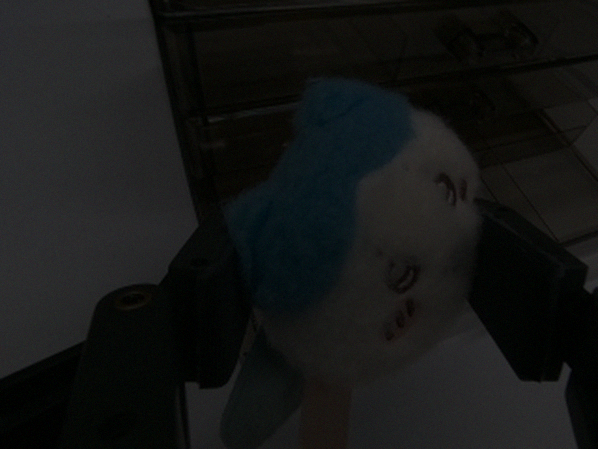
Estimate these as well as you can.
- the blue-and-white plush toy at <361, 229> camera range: 2.7 in
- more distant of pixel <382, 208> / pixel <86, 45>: Pixel <86, 45>
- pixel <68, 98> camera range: 9.3 in
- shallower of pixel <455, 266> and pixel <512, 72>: Pixel <455, 266>
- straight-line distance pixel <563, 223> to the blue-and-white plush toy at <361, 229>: 7.6 in
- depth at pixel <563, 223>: 8.2 in
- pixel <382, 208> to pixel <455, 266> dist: 0.9 in
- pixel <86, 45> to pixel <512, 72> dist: 9.8 in
